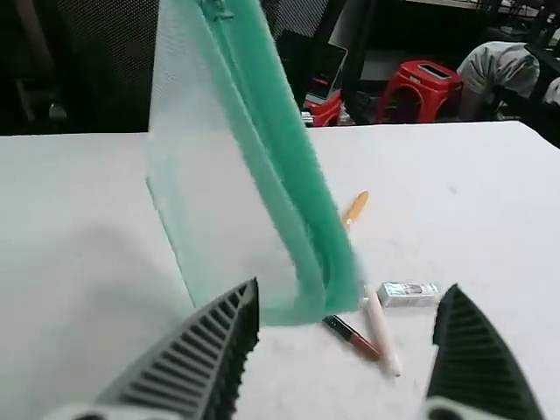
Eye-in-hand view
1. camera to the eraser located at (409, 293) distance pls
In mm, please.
The distance between the lens and the eraser located at (409, 293) is 353mm.
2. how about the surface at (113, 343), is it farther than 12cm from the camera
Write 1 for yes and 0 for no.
1
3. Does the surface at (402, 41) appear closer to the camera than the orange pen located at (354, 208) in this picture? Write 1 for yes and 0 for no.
0
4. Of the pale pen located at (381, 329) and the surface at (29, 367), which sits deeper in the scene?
Out of the pale pen located at (381, 329) and the surface at (29, 367), the one further from the camera is the pale pen located at (381, 329).
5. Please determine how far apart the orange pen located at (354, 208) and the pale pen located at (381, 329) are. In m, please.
The distance from the orange pen located at (354, 208) to the pale pen located at (381, 329) is 0.154m.
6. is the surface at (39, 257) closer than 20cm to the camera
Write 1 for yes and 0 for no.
0
